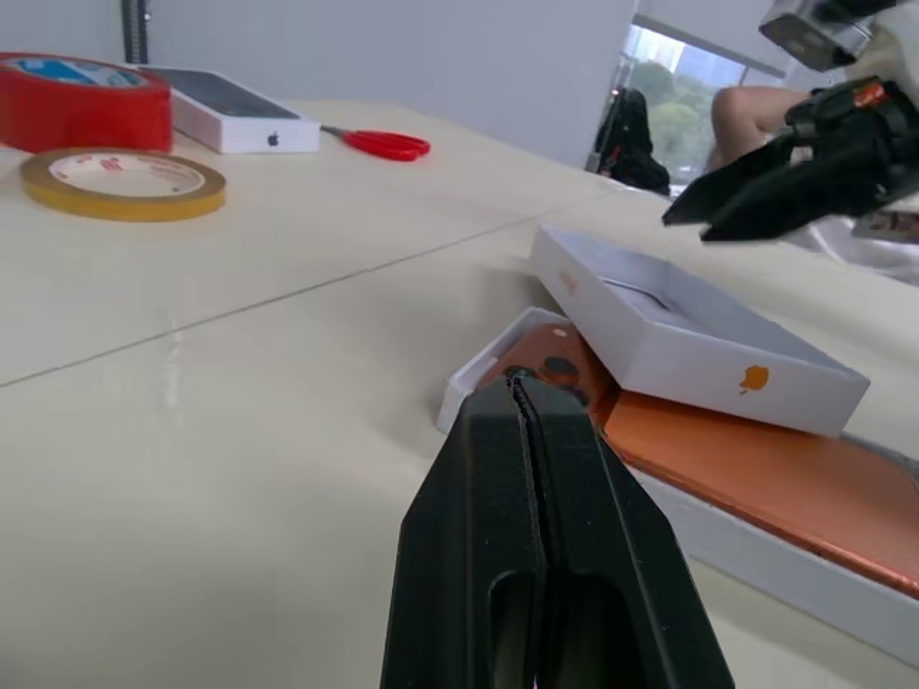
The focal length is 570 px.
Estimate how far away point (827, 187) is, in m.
0.239
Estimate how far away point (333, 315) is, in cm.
26.1
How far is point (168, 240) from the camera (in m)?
0.292
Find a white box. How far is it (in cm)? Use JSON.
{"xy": [675, 340], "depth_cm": 19.7}
